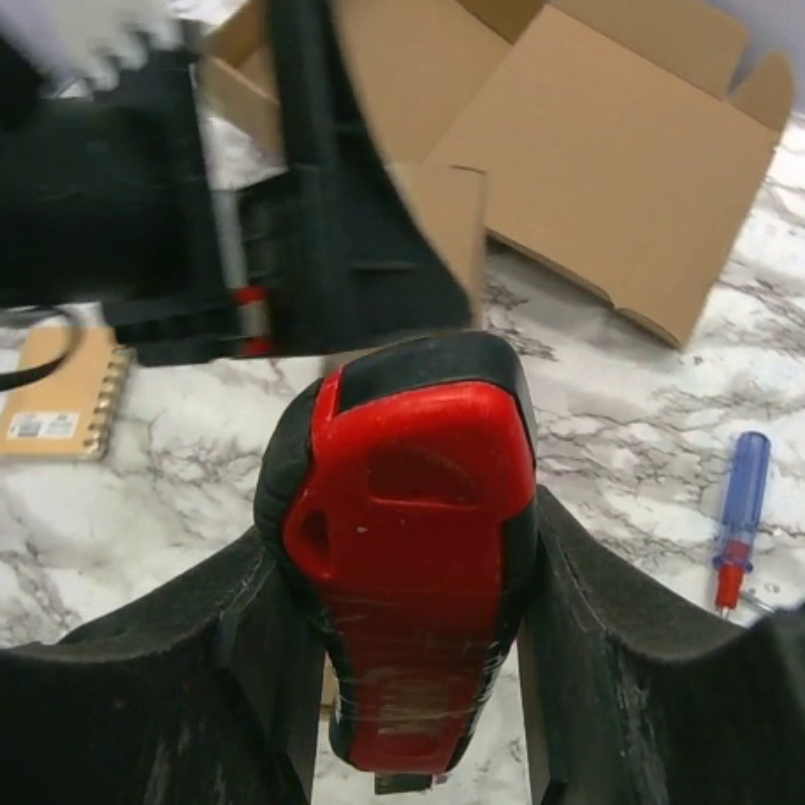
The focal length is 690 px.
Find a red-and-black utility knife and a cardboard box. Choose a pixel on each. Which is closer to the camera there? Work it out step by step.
Red-and-black utility knife: pixel (399, 521), depth ≈ 9.0 cm
Cardboard box: pixel (621, 155), depth ≈ 56.4 cm
Depths: 9.0 < 56.4
Closer to the camera: red-and-black utility knife
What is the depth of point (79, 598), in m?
0.443
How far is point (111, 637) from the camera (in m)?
0.070
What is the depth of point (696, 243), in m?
0.543
